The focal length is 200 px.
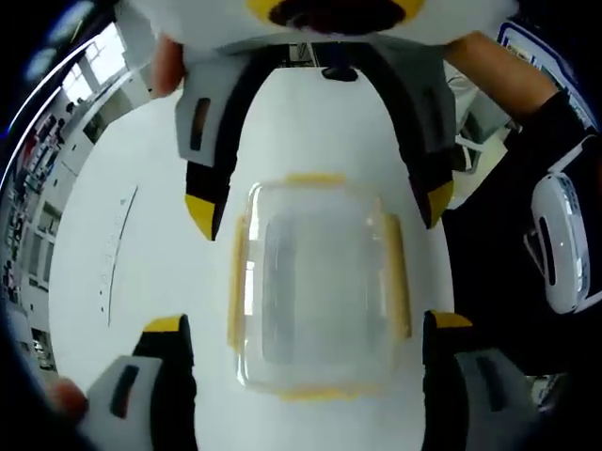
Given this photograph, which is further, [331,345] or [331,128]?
[331,128]

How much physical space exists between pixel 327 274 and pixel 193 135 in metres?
0.202

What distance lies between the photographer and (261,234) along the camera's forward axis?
10.03 inches

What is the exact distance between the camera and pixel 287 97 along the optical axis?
38.6 cm

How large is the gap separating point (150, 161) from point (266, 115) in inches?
11.36

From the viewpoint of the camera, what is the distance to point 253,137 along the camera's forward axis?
330mm

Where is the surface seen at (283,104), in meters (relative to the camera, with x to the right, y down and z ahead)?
(-0.048, -0.261, 0.372)

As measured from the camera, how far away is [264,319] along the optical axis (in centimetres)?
21.1

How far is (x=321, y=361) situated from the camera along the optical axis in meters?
0.190

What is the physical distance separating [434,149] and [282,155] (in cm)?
26.0

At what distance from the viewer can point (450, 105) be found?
0.063m

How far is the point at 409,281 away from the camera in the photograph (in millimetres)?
223

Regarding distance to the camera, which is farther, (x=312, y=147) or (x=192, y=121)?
(x=312, y=147)

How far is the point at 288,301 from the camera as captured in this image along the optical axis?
220 millimetres

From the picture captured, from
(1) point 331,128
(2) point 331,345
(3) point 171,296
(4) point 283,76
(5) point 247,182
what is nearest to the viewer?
(2) point 331,345

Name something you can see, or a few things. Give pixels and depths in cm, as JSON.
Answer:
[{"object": "storage box", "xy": [315, 287], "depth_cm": 22.6}, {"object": "tabletop", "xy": [141, 235], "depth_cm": 25.9}]

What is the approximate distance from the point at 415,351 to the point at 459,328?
0.573 ft

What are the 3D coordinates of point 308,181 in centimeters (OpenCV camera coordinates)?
(0.3, -4.4, 20.0)
